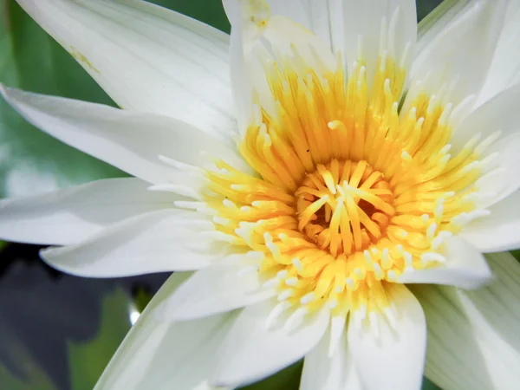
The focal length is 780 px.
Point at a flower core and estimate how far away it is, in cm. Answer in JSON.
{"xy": [345, 186], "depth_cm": 12.5}
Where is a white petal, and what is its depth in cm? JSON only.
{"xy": [138, 248], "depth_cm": 11.0}
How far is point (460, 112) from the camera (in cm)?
11.6
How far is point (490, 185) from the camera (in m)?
0.111
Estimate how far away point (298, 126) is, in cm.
13.2
